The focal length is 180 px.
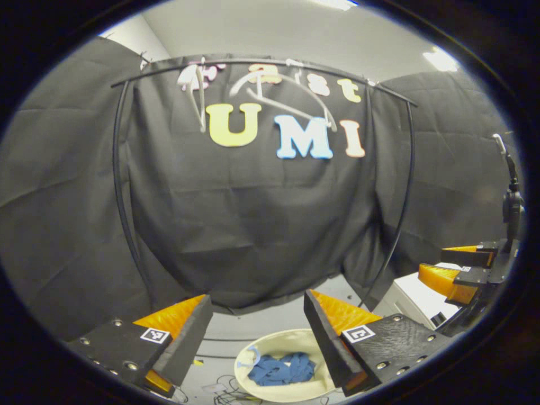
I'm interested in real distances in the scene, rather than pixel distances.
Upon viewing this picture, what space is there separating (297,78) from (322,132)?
398 millimetres

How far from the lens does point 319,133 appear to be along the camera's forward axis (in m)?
0.88

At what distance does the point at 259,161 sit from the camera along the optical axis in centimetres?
84.2

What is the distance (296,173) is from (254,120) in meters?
0.36

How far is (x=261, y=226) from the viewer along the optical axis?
906mm

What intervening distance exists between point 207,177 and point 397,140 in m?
1.17

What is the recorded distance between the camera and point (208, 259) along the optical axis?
2.934 feet

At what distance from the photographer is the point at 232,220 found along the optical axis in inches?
34.79

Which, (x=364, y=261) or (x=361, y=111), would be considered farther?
(x=364, y=261)

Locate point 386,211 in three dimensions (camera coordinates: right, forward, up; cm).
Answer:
(73.4, 96.2, -6.2)

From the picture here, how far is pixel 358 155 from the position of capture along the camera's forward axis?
3.040 feet

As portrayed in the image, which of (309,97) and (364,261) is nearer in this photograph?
(309,97)

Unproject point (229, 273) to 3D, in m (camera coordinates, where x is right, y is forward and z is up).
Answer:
(-0.228, 0.939, -0.465)

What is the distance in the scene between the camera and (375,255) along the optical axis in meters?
1.03

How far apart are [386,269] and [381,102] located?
4.423ft

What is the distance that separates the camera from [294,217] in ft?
2.99

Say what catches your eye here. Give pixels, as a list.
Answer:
- cream laundry hamper (247,374)
- blue clothes (282,370)
- black rail (264,61)
